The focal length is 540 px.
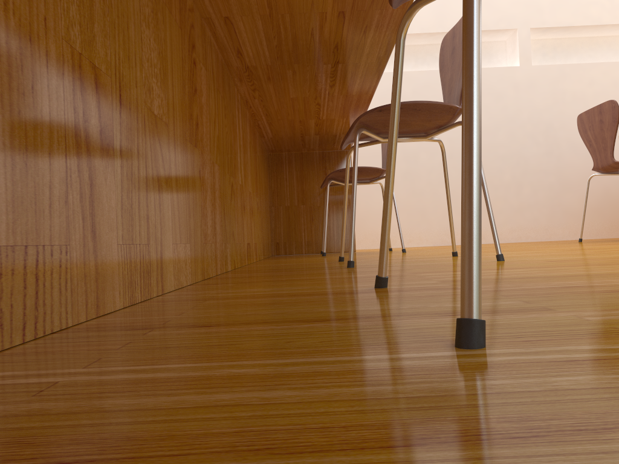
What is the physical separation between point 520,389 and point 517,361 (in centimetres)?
5

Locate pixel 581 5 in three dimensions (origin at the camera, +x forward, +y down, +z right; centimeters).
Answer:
(368, -156, 187)

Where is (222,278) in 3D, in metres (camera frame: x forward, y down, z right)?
(1.07, 0.09, -0.17)

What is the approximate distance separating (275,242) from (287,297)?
225 centimetres

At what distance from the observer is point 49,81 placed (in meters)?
0.45

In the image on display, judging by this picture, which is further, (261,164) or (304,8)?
(261,164)

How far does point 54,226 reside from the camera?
450 millimetres

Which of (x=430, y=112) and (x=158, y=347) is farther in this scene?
(x=430, y=112)

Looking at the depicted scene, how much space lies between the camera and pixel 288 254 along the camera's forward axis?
2.89 m

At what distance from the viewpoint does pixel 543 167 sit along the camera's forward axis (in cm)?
366

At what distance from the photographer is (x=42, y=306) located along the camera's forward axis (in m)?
0.42

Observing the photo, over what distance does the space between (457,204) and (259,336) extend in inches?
136

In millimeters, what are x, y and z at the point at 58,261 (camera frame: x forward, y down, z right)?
(454, 25, -213)

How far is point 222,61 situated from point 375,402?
1345mm

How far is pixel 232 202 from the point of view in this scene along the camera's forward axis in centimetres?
149

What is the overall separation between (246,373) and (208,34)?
1.11 metres

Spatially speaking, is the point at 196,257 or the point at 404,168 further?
the point at 404,168

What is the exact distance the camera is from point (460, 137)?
3669 millimetres

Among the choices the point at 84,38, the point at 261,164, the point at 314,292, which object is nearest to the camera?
the point at 84,38

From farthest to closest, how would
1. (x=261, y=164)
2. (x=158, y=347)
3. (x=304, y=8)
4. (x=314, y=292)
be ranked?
(x=261, y=164)
(x=304, y=8)
(x=314, y=292)
(x=158, y=347)

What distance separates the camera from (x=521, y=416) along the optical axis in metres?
0.19

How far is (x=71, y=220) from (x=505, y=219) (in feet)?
11.6

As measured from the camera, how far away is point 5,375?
0.96 ft
